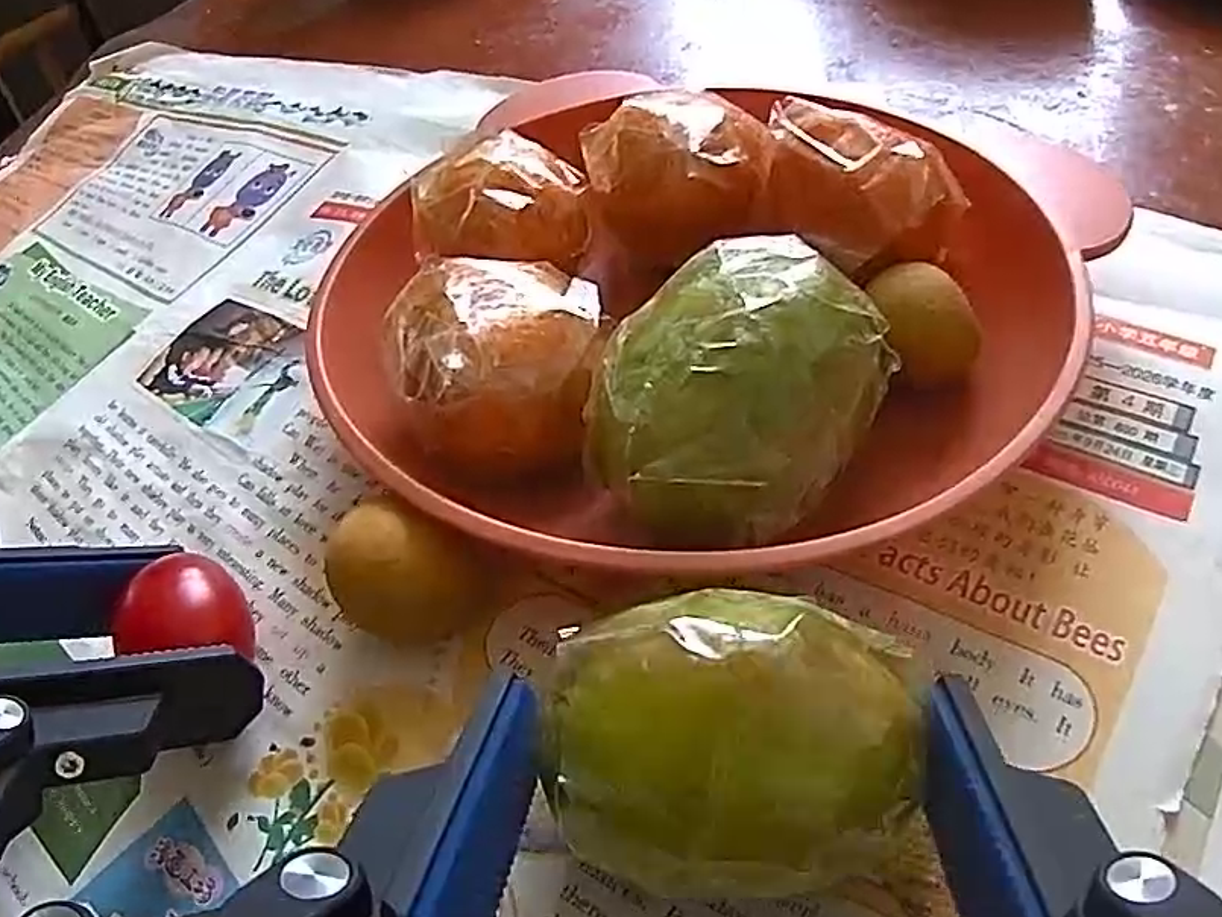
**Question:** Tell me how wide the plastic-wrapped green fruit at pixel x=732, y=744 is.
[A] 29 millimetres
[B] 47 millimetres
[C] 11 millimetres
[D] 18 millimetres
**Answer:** B

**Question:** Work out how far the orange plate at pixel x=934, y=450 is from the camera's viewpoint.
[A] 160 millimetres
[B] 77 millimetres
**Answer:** A

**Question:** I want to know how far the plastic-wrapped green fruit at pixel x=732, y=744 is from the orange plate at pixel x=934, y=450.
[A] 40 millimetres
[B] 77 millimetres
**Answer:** B

